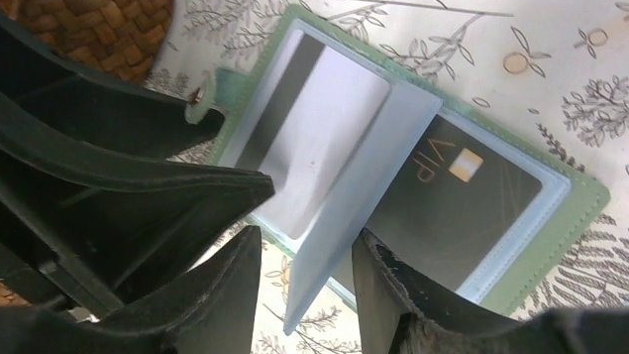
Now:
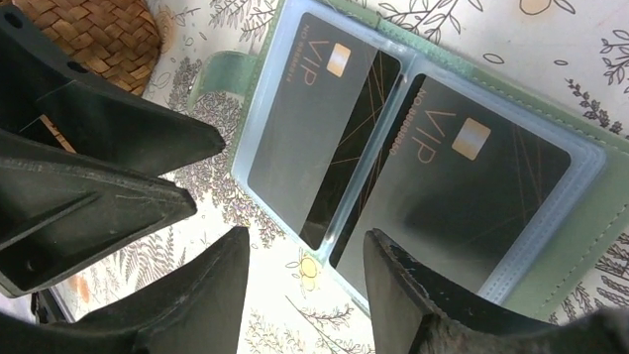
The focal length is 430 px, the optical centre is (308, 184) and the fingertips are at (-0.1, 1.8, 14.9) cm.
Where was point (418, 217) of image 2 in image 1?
[412, 225]
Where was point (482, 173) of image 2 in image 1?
[473, 192]
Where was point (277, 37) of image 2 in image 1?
[277, 58]
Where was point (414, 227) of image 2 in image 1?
[407, 232]
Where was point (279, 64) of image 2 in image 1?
[277, 85]
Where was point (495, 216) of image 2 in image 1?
[481, 226]
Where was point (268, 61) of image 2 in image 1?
[266, 79]
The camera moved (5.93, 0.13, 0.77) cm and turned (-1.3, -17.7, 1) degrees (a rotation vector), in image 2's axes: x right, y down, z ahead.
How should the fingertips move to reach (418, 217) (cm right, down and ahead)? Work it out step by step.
In image 1: (412, 225)
Lens distortion: small
Corrected for the turn = (412, 225) rotated by (1.3, 17.7, -1) degrees = (570, 217)
Disparity in x = 570 − 418 = 152 px
Pixels from centre = 570 − 308 = 262 px
Depth = (focal length × move right − pixels from centre × move ahead) / disparity = (430 × 5.93 − 262 × 0.77) / 152 = (2549.9 − 201.74) / 152 = 2348.16 / 152 = 15.4 cm
Right of the camera = (x − centre x) × depth / focal length = (418 − 308) × 15.4 / 430 = 3.9 cm
Down from the camera = (y − centre y) × depth / focal length = (217 − 184) × 15.4 / 430 = 1.2 cm
From the fingertips = (right, down, depth) − fingertips = (3.9, 1.2, 15.4) − (-0.1, 1.8, 14.9) = (4.0, -0.6, 0.5) cm
Between the fingers? maybe
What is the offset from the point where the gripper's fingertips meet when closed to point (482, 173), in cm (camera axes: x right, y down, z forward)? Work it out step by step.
In image 1: (473, 192)
Lens distortion: small
Corrected for the turn = (473, 192) rotated by (1.3, 17.7, -1) degrees = (652, 178)
Disparity in x = 652 − 482 = 170 px
Pixels from centre = 652 − 308 = 344 px
Depth = (focal length × move right − pixels from centre × move ahead) / disparity = (430 × 5.93 − 344 × 0.77) / 170 = (2549.9 − 264.88) / 170 = 2285.02 / 170 = 13.4 cm
Right of the camera = (x − centre x) × depth / focal length = (482 − 308) × 13.4 / 430 = 5.4 cm
Down from the camera = (y − centre y) × depth / focal length = (173 − 184) × 13.4 / 430 = -0.3 cm
From the fingertips = (right, down, depth) − fingertips = (5.4, -0.3, 13.4) − (-0.1, 1.8, 14.9) = (5.5, -2.1, -1.5) cm
Between the fingers? no
